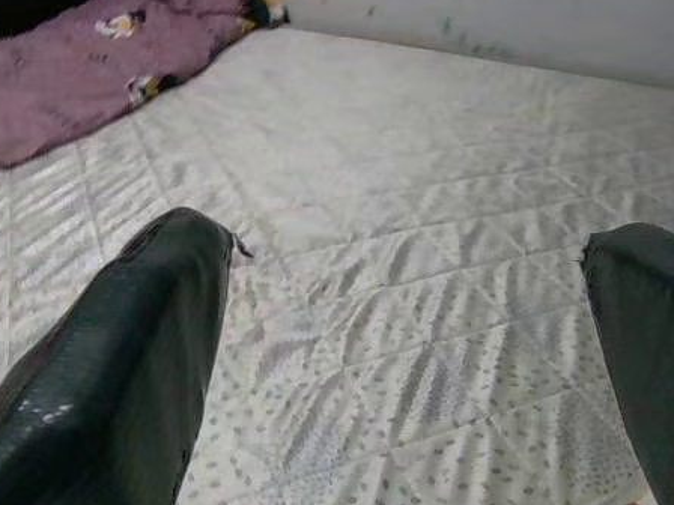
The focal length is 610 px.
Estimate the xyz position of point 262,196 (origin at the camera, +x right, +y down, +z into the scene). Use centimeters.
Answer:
(-9.9, -7.6, 81.8)

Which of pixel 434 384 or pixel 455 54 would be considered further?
pixel 455 54

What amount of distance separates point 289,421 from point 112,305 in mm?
478

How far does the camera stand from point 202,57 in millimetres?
1198

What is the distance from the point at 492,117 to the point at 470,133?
0.083 m

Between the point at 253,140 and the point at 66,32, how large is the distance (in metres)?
0.583

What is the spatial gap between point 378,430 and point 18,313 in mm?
381

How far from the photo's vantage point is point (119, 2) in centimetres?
137.9

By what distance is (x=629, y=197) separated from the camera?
32.99 inches

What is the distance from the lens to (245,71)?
3.914ft

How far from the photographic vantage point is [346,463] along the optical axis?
496 mm

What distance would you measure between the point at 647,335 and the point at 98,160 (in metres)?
0.913

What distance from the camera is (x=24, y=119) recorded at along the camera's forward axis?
0.952 m

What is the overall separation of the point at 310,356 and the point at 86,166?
497 millimetres

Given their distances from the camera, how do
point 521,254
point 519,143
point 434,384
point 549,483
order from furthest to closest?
point 519,143
point 521,254
point 434,384
point 549,483

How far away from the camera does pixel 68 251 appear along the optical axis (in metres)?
0.715

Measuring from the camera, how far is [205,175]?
86.5 cm

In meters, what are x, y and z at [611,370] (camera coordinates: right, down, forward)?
(0.044, 0.019, 0.098)

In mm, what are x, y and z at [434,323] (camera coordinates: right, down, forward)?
(99, 72, 626)

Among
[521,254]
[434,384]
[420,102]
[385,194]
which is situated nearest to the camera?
[434,384]

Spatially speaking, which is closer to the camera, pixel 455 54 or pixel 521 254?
pixel 521 254

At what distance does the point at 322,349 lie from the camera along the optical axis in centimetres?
59.5

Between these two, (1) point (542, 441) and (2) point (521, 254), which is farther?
(2) point (521, 254)
